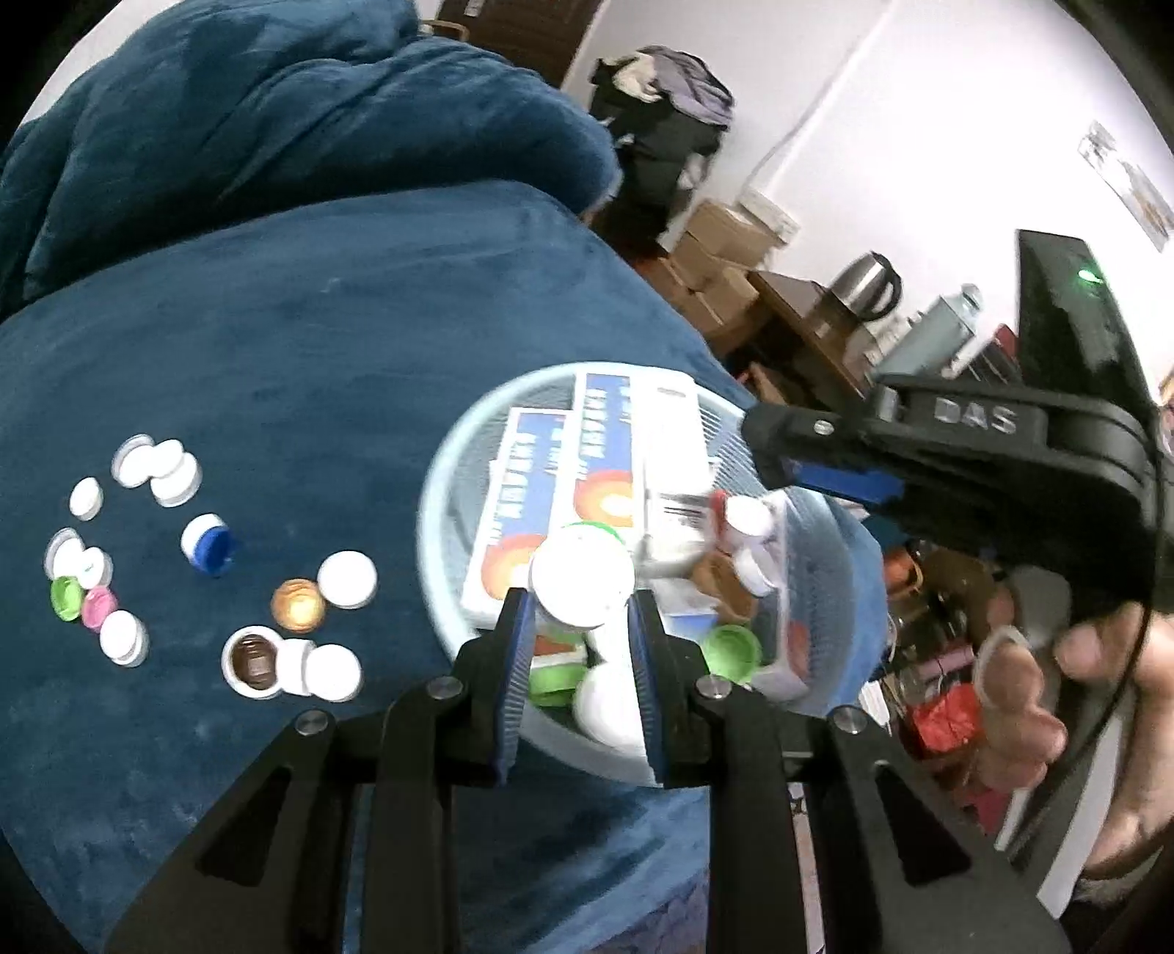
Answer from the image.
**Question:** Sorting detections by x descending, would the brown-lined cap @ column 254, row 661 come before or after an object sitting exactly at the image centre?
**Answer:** after

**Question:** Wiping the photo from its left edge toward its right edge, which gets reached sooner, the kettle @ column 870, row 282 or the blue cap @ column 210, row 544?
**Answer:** the blue cap

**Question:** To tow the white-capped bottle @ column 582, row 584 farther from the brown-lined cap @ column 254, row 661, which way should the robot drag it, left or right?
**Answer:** right

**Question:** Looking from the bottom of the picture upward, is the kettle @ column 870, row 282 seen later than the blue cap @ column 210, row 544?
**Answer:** yes

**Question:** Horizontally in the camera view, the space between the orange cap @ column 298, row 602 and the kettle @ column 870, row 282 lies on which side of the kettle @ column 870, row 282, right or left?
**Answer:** left

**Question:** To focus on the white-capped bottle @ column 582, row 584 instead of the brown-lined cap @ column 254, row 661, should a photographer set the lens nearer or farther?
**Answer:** nearer

